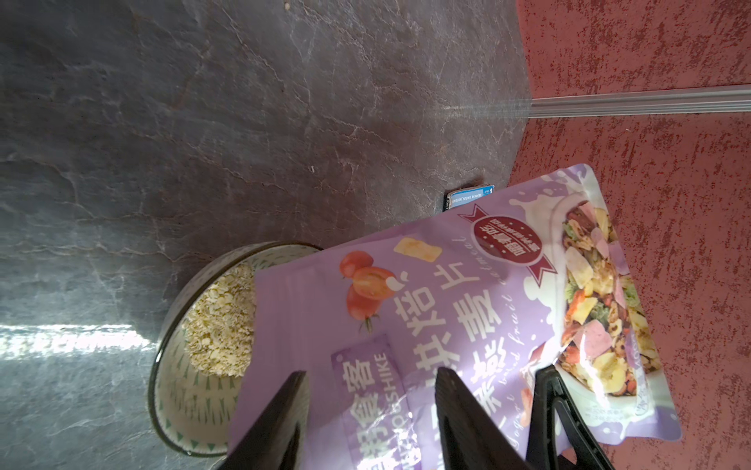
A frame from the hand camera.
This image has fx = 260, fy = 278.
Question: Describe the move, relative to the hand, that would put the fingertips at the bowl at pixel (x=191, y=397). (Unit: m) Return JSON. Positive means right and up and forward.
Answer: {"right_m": -0.098, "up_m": -0.051, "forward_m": 0.028}

